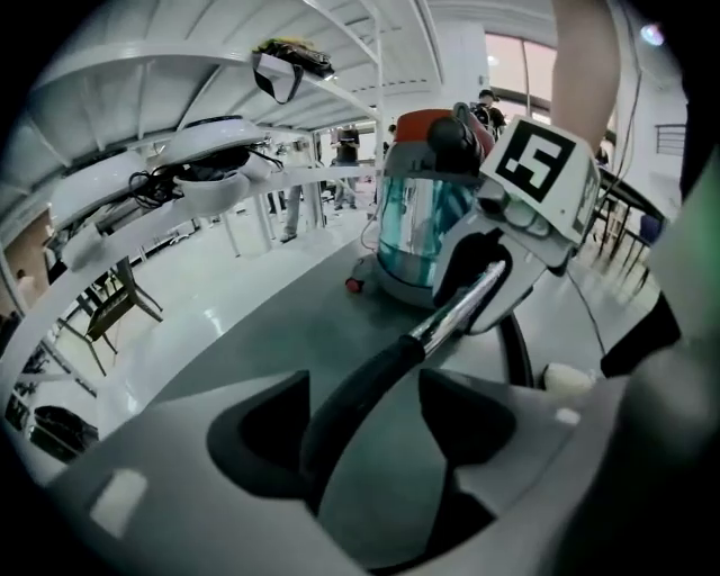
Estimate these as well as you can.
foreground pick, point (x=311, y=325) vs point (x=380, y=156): point (x=311, y=325)
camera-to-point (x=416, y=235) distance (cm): 31
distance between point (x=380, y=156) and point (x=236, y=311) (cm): 123
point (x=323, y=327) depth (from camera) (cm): 39
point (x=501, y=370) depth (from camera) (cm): 27
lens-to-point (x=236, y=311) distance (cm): 60
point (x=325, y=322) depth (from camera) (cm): 40
